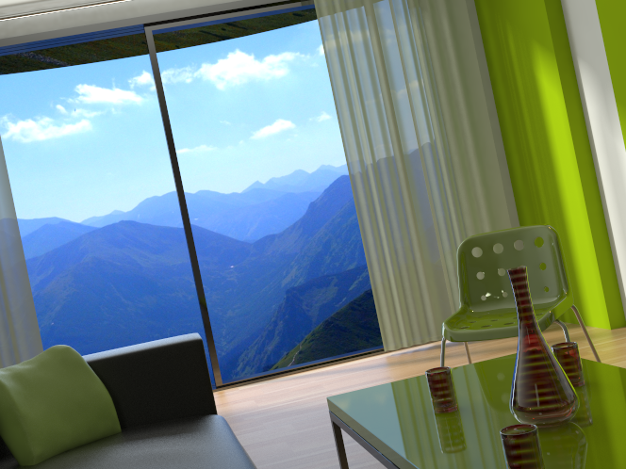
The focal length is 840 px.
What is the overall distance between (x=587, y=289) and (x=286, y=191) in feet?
22.7

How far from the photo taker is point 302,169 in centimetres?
1167

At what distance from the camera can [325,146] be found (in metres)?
11.6

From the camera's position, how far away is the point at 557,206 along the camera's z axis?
529 centimetres

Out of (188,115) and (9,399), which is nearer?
(9,399)

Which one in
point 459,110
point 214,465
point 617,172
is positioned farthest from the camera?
point 459,110

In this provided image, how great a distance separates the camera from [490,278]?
377 cm

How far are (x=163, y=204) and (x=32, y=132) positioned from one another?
2003 millimetres

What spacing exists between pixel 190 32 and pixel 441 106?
6.77 metres

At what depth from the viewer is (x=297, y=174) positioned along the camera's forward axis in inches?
459

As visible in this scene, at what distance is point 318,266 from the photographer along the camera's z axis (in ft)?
38.4

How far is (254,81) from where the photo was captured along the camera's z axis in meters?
11.7

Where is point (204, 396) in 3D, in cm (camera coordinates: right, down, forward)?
(-40, 60, 307)

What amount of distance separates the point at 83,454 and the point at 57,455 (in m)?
0.14

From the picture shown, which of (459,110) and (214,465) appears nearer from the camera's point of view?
(214,465)

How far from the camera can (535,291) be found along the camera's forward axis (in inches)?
145

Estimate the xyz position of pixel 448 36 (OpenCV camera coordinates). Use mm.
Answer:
(897, -1321, 5626)

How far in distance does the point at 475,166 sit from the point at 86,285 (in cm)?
697

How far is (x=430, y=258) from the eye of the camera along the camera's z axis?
5578mm

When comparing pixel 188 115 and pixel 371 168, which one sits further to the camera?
pixel 188 115

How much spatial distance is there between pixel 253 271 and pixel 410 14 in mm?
6546

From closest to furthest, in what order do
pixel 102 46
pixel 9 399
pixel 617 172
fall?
pixel 9 399 → pixel 617 172 → pixel 102 46

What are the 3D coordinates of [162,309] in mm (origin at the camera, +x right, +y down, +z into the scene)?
(-2071, 1033, 11416)
